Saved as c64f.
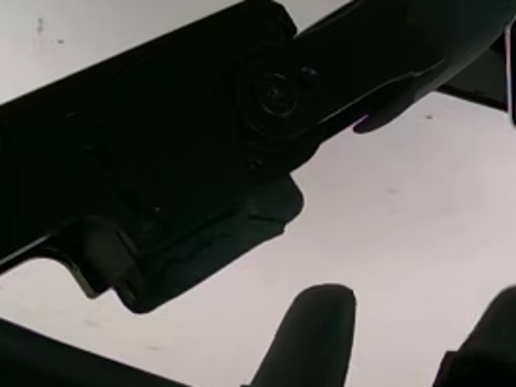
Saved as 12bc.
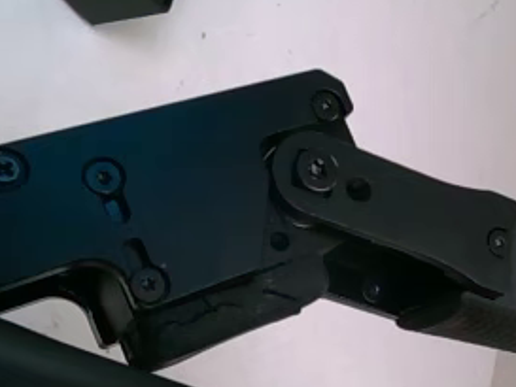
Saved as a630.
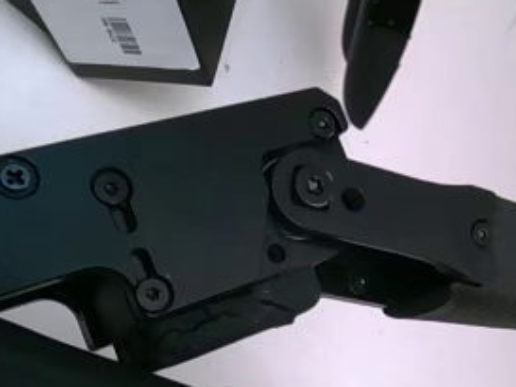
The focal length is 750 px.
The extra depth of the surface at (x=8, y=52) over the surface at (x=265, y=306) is 13.1 cm.
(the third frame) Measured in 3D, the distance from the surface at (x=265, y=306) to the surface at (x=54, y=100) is 15.8 cm.
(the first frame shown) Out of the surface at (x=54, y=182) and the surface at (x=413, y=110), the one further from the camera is the surface at (x=413, y=110).
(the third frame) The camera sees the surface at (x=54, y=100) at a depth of 23.0 cm.
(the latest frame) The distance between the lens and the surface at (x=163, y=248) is 8.0 cm.
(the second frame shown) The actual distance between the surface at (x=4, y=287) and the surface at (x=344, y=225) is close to 3.8 cm.
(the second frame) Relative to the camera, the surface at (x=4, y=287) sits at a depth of 7.6 cm.
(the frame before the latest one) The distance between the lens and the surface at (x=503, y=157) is 72.0 cm.
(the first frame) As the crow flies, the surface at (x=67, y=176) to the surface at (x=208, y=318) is 40.2 cm.
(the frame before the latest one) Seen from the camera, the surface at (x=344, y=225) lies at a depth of 9.0 cm.
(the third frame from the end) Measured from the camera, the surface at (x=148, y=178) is 8.7 cm away.
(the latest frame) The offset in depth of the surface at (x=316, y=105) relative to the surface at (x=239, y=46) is -21.7 cm.
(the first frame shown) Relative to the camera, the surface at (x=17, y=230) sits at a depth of 8.0 cm.
